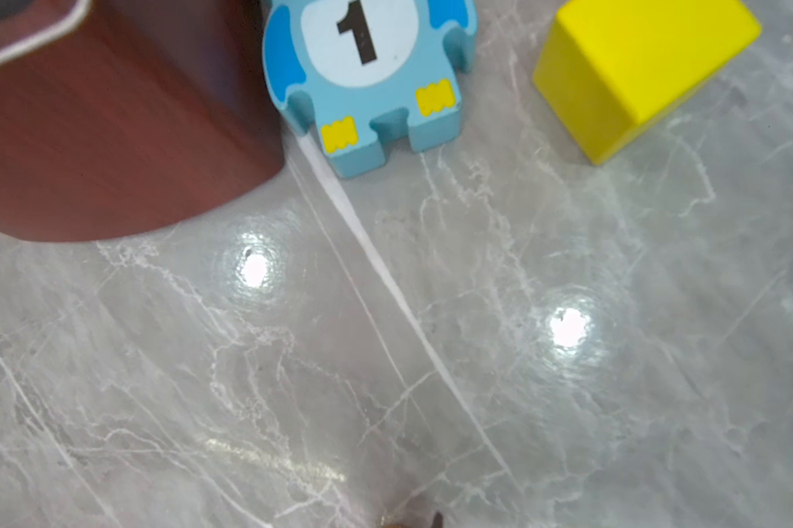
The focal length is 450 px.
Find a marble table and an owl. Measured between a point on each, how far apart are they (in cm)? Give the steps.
Marble table: pixel (26, 399), depth ≈ 14.5 cm
Owl: pixel (363, 36), depth ≈ 11.3 cm
Offset in the image plane ≈ 14.2 cm
Depth offset = 14.5 - 11.3 = 3.2 cm
Distance = √(offset in the image plane² + depth offset²) = √(14.2² + 3.2²) = 14.6 cm
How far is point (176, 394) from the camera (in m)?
0.14
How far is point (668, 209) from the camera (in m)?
0.12
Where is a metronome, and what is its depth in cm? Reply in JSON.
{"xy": [61, 138], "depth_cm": 9.3}
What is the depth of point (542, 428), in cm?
12.3
